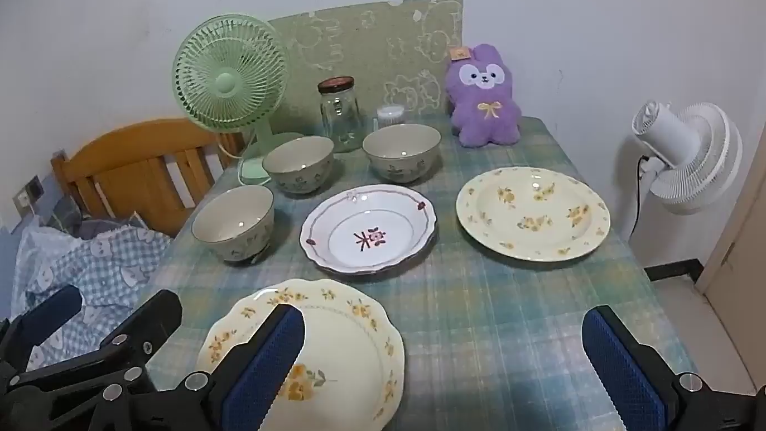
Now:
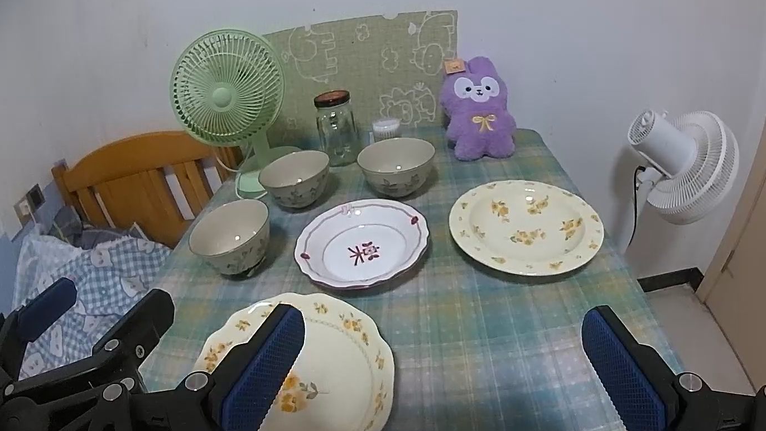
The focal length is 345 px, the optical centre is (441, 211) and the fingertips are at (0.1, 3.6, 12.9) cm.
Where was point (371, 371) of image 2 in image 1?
[380, 358]
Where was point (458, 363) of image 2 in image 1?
[467, 349]
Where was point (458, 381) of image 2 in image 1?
[468, 367]
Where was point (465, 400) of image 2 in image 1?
[475, 387]
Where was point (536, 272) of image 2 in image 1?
[544, 258]
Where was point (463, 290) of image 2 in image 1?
[471, 276]
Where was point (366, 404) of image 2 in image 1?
[376, 392]
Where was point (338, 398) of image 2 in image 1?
[346, 386]
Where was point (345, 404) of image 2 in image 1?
[354, 392]
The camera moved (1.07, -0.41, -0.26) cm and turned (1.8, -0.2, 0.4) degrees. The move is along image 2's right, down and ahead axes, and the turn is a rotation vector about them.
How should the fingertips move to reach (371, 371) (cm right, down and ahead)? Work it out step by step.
In image 1: (380, 358)
Lens distortion: too large to triangulate
Estimated depth ≈ 28.9 cm
Right of the camera ≈ -6.5 cm
Down from the camera ≈ 14.8 cm
Offset = (right, down, depth) - fingertips = (-6.5, 14.8, 28.9) - (0.1, 3.6, 12.9) = (-6.6, 11.2, 16.0) cm
Would closing now pinch that exact spot? no
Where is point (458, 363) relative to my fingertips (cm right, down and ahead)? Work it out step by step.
In image 1: (467, 349)
Lens distortion: small
Corrected for the turn = (467, 349) rotated by (-1.8, 0.2, -0.4) degrees = (470, 362)
Parallax in x = 470 - 458 = 12 px
Pixels from centre = 470 - 441 = 29 px
Depth = (focal length * move right - pixels from centre * move ahead) / parallax = (345 * 1.07 - 29 * (-0.26)) / 12 = (369.15 - (-7.54)) / 12 = 376.69 / 12 = 31.4 cm
Right of the camera ≈ 1.6 cm
Down from the camera ≈ 14.8 cm
Offset = (right, down, depth) - fingertips = (1.6, 14.8, 31.4) - (0.1, 3.6, 12.9) = (1.5, 11.2, 18.5) cm
Would closing now pinch that exact spot? no
